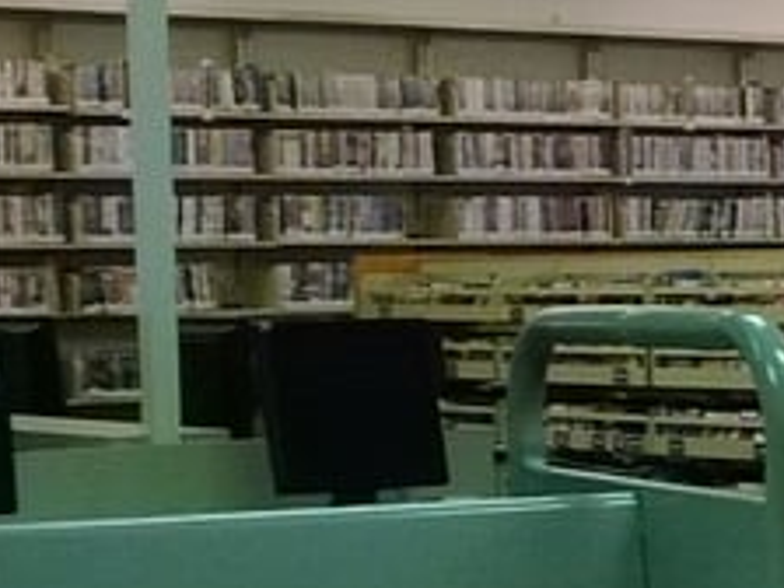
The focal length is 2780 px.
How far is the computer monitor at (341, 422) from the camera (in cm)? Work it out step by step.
Edges: (261, 410), (443, 410)
Physical size ≈ 23.9 cm
Size in the image = 443 - 261 = 182 px
Distance = focal length · physical size / size in the image = 2780 · 23.9 / 182 = 365.1 cm
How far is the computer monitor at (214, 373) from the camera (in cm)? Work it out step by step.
Edges: (229, 321), (231, 438)
Physical size ≈ 28.3 cm
Size in the image = √((231 - 229)² + (438 - 321)²) = 117 px
Distance = focal length · physical size / size in the image = 2780 · 28.3 / 117 = 672.4 cm
